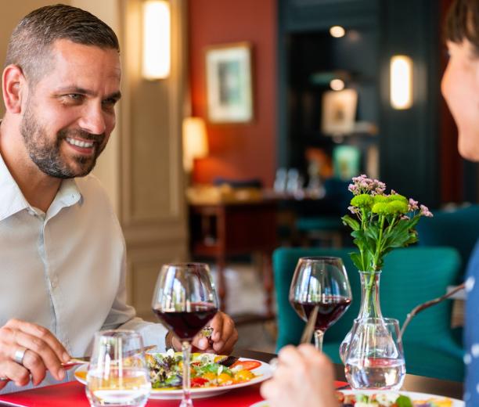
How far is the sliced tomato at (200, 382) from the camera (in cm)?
162.3
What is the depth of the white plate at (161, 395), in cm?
159.5
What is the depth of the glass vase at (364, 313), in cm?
175.4
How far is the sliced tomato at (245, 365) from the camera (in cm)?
173.4
